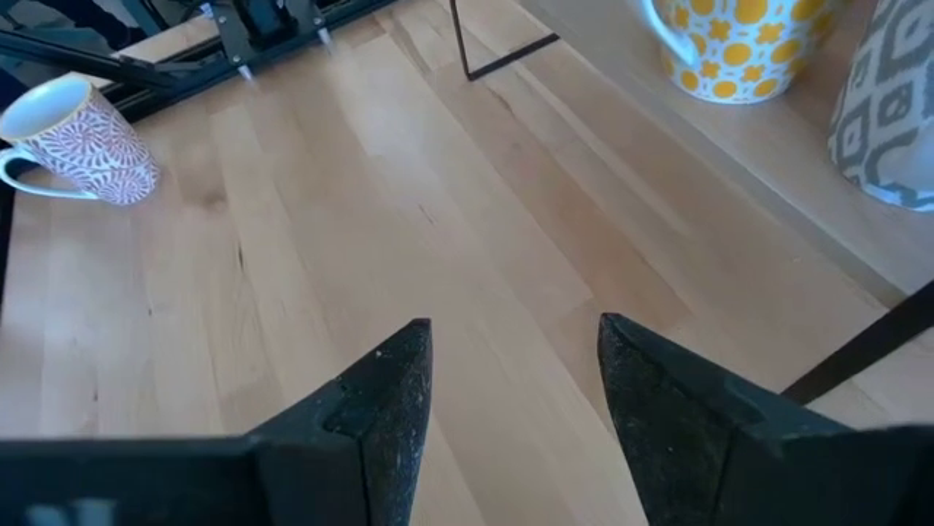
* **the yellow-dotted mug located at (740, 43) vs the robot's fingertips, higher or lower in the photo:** Higher
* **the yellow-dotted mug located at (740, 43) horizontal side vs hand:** Right
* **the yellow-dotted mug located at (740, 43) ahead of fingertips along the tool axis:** 5 in
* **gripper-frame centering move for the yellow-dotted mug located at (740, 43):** Right: 4 in and up: 3 in
